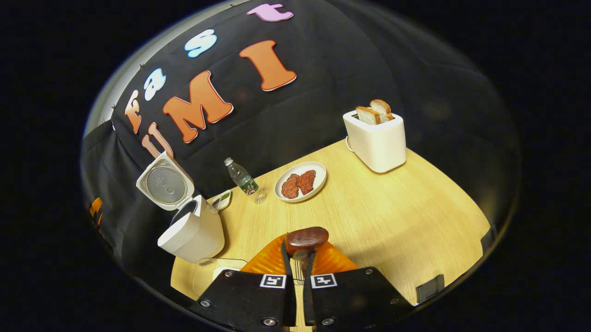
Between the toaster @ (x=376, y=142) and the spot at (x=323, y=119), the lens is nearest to the toaster @ (x=376, y=142).
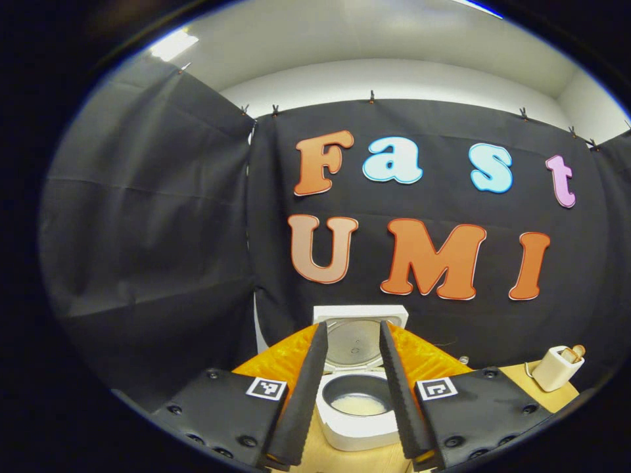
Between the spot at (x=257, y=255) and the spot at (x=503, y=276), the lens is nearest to the spot at (x=503, y=276).
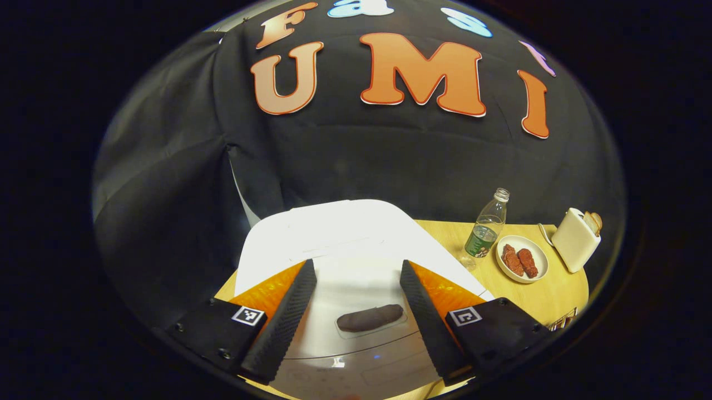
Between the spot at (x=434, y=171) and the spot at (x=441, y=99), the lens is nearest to the spot at (x=441, y=99).
